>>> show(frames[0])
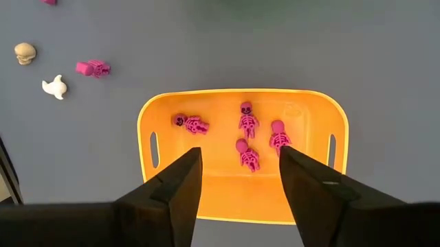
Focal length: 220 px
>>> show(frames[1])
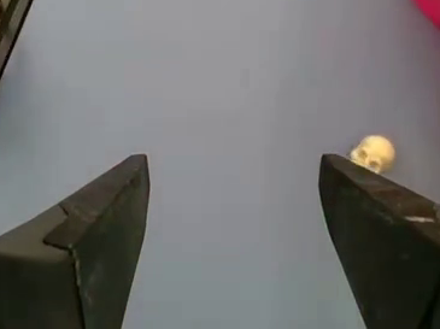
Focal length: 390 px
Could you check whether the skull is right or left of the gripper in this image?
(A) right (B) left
A

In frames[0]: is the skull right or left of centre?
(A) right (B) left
B

